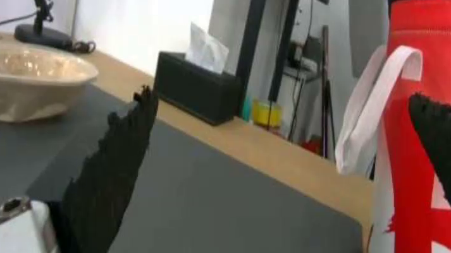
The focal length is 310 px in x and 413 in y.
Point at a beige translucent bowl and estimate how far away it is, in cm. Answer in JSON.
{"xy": [18, 82], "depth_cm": 47.0}
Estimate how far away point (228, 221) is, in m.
0.450
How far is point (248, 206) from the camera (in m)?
0.499
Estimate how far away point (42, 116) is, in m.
0.522
